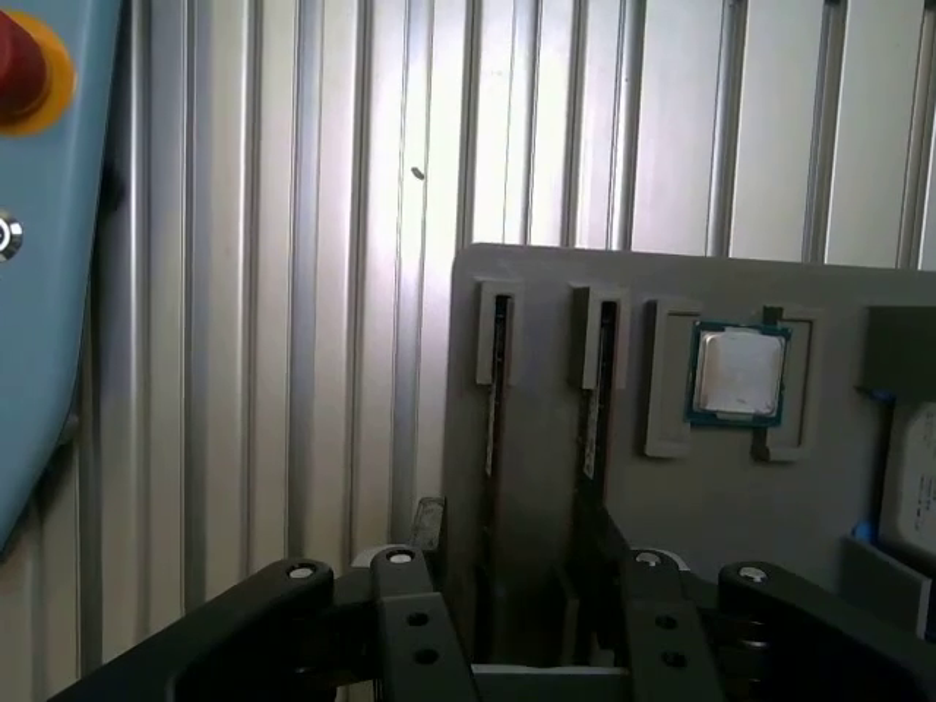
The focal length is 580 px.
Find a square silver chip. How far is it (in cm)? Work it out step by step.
Position in the image: (739, 364)
Edges: (735, 414), (743, 328)
Size in pixels = sqrt((743 - 735)^2 + (414 - 328)^2) = 86 px
Physical size ≈ 3.2 cm
Distance from the camera = focal length * physical size / size in pixels = 580 * 3.2 / 86 = 21.6 cm
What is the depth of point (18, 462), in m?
0.188
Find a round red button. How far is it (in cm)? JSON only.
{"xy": [24, 72], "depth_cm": 16.4}
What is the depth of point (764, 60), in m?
0.219
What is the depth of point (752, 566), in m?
0.112
